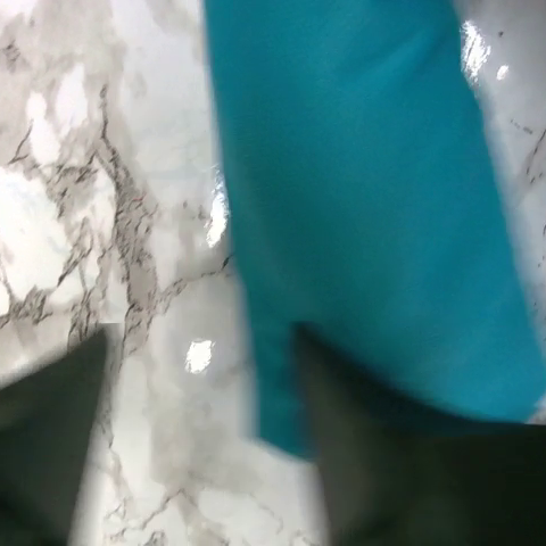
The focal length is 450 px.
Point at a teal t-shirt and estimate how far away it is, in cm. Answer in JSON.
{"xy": [370, 232], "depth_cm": 14.4}
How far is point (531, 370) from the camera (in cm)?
14.4
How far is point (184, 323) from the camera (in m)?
0.18
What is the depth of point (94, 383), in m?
0.12
